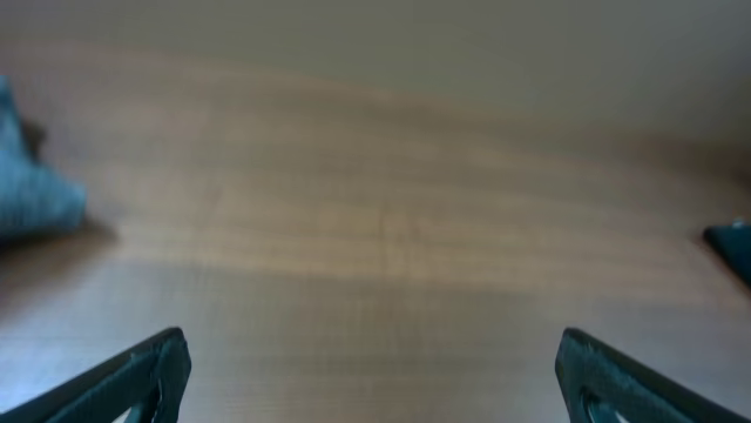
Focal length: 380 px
**Question:** Give me the range from the camera to the grey cloth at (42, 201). I need it in inches.
**Answer:** 10.4 inches

**Question:** For alignment with the grey cloth, is a rightward move of the end effector required? Yes or no?
**Answer:** no

